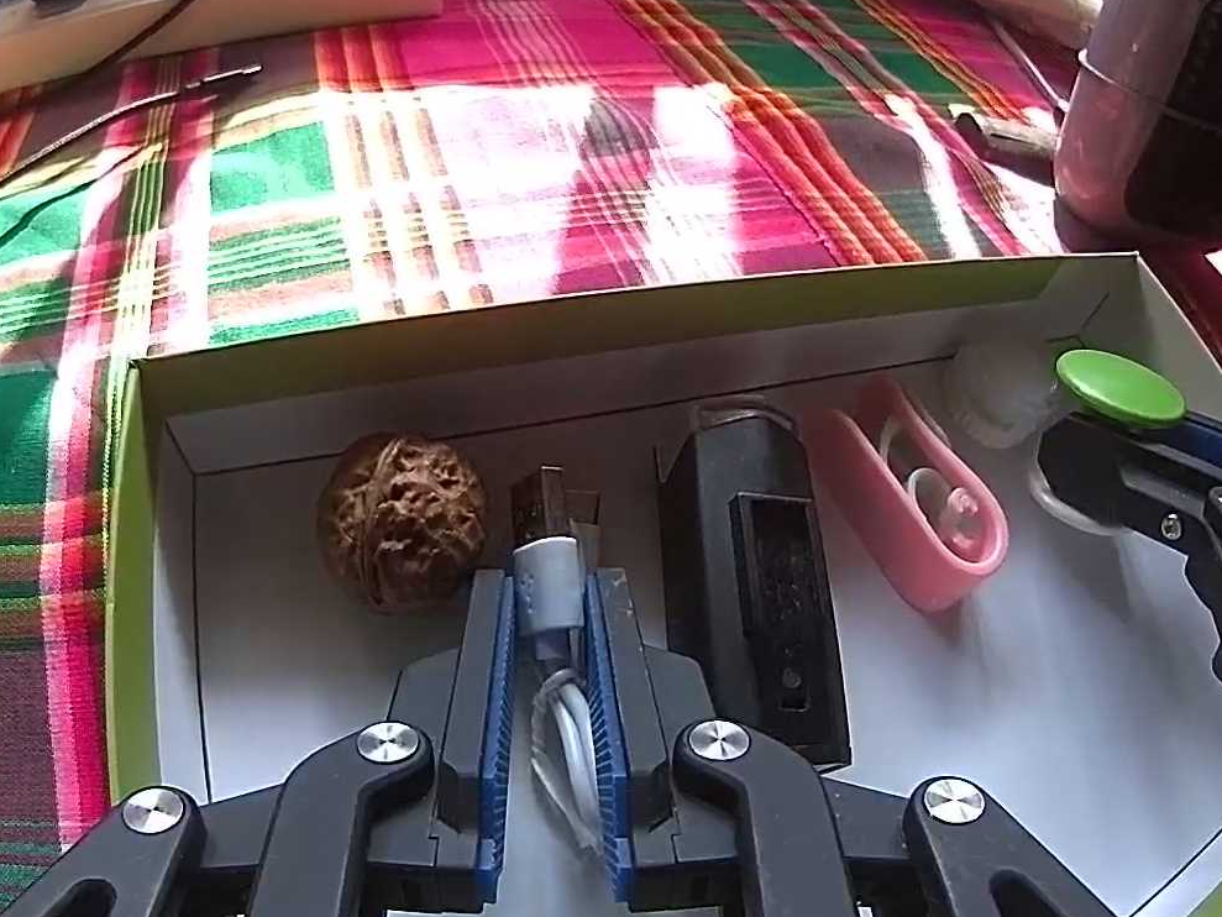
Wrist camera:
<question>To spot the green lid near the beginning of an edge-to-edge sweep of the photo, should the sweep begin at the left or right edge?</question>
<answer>right</answer>
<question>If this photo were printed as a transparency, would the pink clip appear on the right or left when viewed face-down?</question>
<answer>left</answer>
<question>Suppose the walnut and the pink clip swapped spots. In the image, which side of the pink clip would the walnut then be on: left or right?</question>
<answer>right</answer>
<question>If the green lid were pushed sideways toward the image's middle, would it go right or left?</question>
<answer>left</answer>
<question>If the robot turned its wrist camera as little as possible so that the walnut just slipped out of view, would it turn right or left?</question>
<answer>right</answer>
